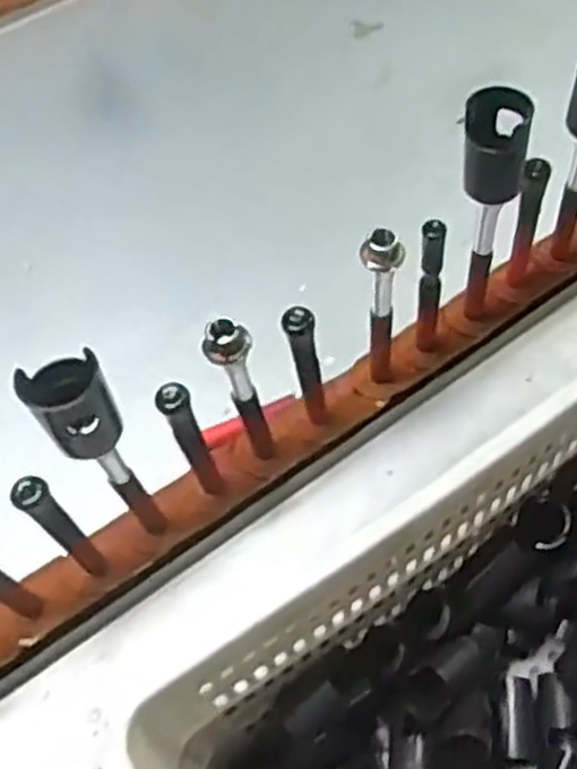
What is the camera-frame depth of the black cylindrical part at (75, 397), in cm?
46.6
